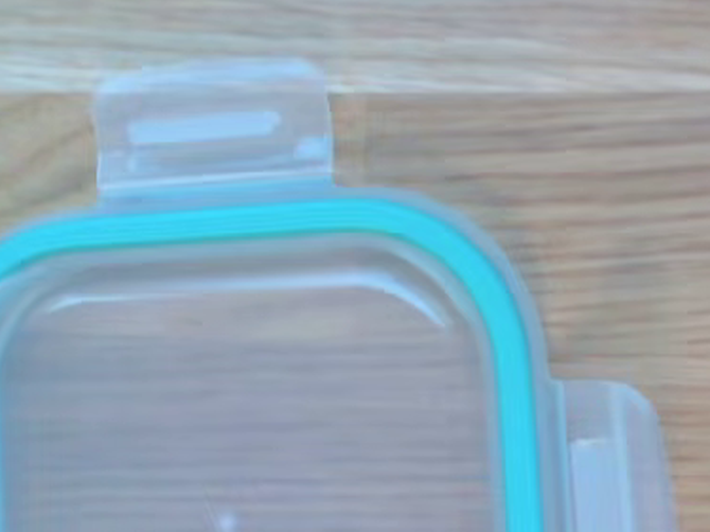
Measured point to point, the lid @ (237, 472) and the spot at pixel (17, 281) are 6.2 centimetres apart.
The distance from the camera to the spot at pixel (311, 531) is 22.8 centimetres.
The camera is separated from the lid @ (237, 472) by 23.3 centimetres.
